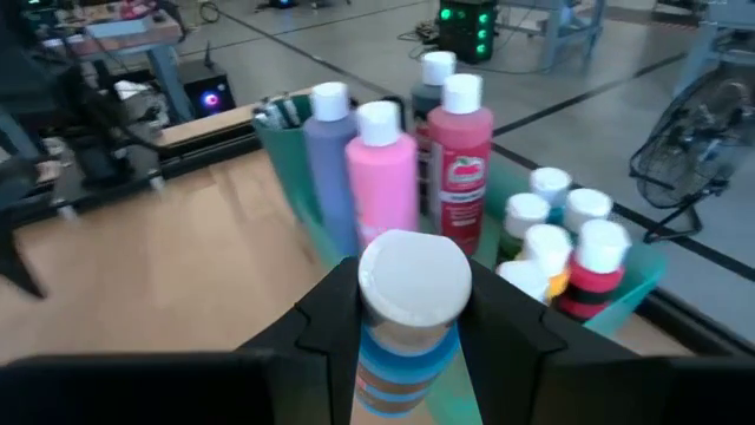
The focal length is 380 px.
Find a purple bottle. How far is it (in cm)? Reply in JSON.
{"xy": [332, 123], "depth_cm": 30.0}
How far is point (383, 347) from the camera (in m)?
0.099
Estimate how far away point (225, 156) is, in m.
0.561
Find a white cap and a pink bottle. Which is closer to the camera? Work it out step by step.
White cap: at (463, 84), depth ≈ 28.5 cm
Pink bottle: at (381, 151), depth ≈ 25.8 cm
Depths: 25.8 < 28.5
Answer: pink bottle
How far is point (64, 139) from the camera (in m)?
0.458
